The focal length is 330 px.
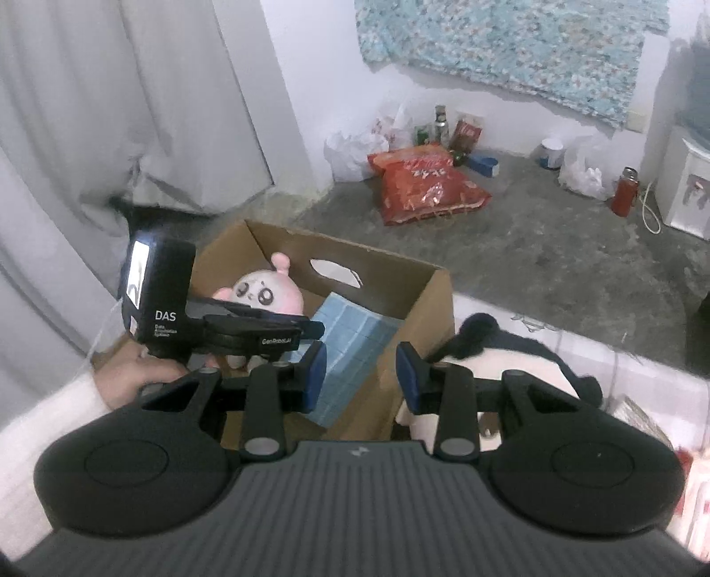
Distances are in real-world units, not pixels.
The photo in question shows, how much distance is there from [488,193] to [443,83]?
2.016 ft

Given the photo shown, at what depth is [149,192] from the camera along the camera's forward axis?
4.449 feet

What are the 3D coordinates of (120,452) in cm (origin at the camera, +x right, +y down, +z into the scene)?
(-5.1, 3.8, 5.0)

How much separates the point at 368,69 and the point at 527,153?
0.885 metres

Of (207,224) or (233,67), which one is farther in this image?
(207,224)

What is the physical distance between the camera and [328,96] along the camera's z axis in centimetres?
128.3

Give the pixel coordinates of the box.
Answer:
[425, 310]

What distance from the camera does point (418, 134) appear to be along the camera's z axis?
1.449m

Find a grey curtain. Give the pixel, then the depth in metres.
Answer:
(111,111), 0.954 metres

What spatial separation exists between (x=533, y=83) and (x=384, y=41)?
0.708m

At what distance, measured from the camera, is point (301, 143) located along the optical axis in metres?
1.274

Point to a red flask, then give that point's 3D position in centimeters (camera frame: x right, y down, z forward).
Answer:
[624,190], at (103.7, -33.9, 97.4)

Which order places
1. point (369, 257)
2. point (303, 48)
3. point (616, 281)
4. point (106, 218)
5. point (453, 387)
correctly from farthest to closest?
point (106, 218)
point (303, 48)
point (616, 281)
point (369, 257)
point (453, 387)

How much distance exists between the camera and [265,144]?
1378 mm

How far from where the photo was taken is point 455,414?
0.241 feet

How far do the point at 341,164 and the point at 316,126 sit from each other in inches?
8.19

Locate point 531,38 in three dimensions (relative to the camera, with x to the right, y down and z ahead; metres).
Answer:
(0.702, -0.978, 0.972)

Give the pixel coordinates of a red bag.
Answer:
(425,187)

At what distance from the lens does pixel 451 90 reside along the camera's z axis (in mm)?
1353

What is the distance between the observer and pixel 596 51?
84.6 cm
